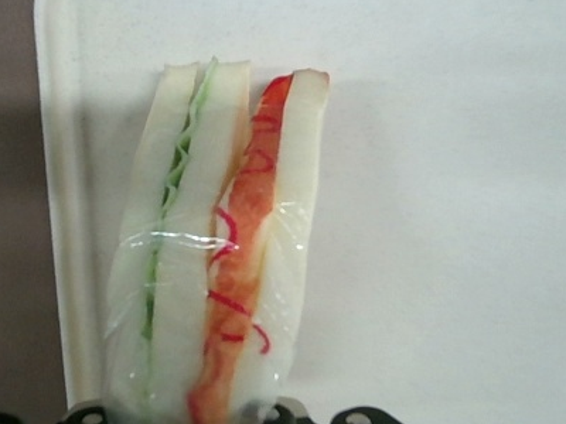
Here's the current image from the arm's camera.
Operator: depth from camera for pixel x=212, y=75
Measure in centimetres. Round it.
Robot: 16
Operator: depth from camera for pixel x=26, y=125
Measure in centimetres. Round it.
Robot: 19
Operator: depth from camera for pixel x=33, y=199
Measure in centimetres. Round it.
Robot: 19
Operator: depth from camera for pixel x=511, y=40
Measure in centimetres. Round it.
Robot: 19
